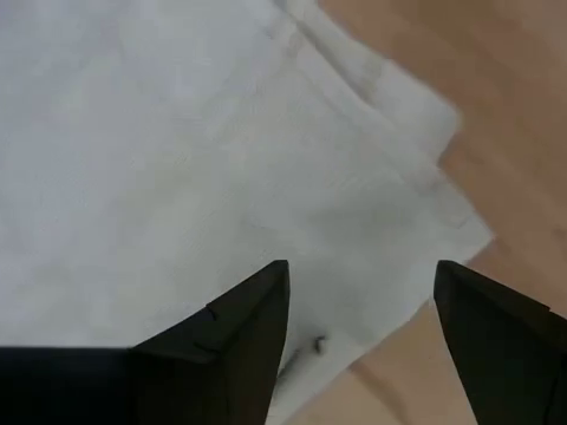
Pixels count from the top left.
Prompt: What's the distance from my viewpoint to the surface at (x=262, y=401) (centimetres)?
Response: Around 8.1 centimetres

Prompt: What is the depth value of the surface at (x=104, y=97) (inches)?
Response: Around 6.5 inches

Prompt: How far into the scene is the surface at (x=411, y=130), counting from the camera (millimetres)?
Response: Around 129 millimetres

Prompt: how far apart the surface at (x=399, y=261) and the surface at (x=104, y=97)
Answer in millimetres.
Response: Around 136 millimetres

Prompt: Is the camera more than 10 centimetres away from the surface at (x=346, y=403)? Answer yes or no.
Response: Yes

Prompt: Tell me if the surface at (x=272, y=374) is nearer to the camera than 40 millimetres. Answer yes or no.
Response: No

